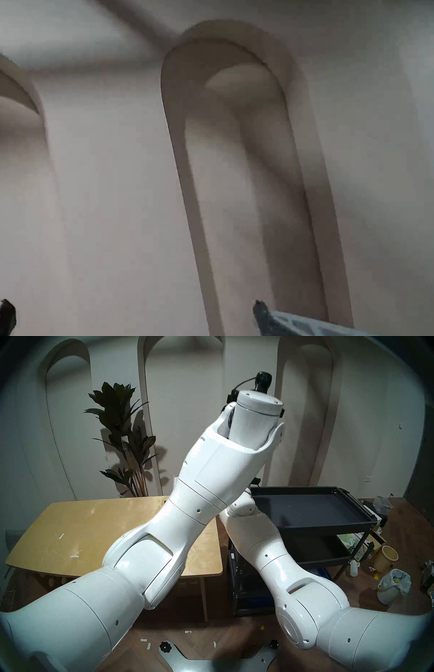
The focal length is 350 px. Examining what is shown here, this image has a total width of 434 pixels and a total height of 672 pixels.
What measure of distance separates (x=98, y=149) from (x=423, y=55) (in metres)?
2.624

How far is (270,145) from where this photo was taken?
6.446 feet

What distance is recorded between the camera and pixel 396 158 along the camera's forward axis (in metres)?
2.103

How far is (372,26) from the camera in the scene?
2239mm

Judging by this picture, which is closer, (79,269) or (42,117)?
(79,269)

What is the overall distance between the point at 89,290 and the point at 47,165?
57.3cm

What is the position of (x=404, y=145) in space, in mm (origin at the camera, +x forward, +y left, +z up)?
(2159, -1093, 141)

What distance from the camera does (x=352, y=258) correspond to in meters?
1.826

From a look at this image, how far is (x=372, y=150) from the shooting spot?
2023 millimetres

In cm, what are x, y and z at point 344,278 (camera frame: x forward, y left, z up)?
(180.9, -65.2, -54.6)

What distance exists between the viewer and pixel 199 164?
175.5 centimetres

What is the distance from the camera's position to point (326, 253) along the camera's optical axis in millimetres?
1903

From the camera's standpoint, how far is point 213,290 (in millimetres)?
1666

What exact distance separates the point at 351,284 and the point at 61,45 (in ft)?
5.733

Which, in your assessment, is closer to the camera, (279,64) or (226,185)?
(226,185)

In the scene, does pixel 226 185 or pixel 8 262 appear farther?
pixel 226 185

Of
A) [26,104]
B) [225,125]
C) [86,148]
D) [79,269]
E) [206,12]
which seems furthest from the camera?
[225,125]

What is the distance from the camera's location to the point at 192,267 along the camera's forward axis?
4.711 ft

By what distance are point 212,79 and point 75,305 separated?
4.268 ft

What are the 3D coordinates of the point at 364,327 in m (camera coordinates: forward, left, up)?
(1.799, -0.784, -0.798)

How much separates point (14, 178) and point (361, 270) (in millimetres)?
1741

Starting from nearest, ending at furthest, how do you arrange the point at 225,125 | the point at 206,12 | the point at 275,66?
the point at 206,12
the point at 225,125
the point at 275,66

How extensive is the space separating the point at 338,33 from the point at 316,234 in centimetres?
110.9
